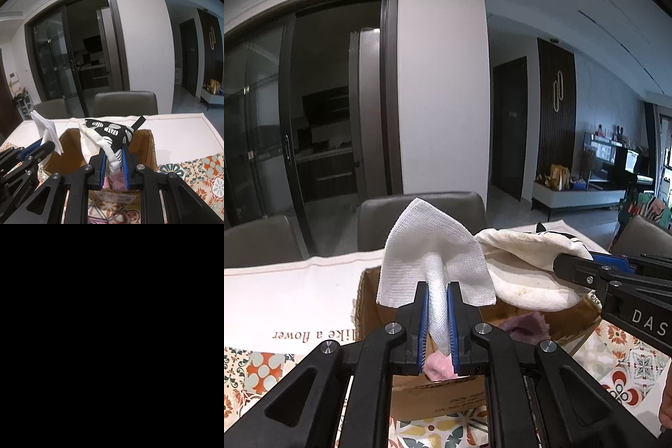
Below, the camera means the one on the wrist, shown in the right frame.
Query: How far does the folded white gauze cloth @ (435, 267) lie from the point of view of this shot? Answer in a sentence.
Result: The folded white gauze cloth @ (435, 267) sits about 0.11 m away.
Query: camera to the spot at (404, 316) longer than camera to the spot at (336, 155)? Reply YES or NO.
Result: NO
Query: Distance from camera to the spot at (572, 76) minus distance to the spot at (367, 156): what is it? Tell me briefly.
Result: 0.60 m more distance.
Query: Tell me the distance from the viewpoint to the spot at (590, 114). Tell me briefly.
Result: 2.24 m from the camera.
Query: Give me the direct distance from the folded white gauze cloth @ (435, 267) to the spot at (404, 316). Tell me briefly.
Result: About 0.03 m apart.
